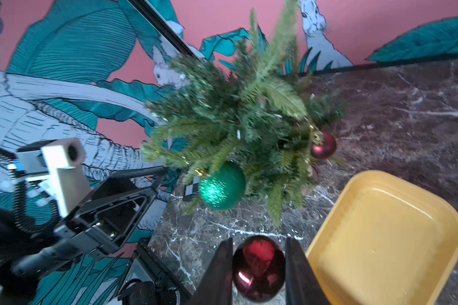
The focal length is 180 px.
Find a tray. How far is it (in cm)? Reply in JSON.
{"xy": [383, 251], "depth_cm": 34.0}
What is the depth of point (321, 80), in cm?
57.6
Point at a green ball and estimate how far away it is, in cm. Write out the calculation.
Pixel: (221, 190)
Endpoints: (205, 203), (243, 173)
Size in the image = √((243 − 205)² + (203 − 173)²) = 48 px
Actual size ≈ 5.3 cm
Distance from the camera = focal length × actual size / size in the image = 180 × 5.3 / 48 = 19.9 cm
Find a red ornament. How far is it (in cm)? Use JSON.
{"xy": [259, 260], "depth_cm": 8.7}
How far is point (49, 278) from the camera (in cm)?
54.7
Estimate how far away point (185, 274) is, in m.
0.553
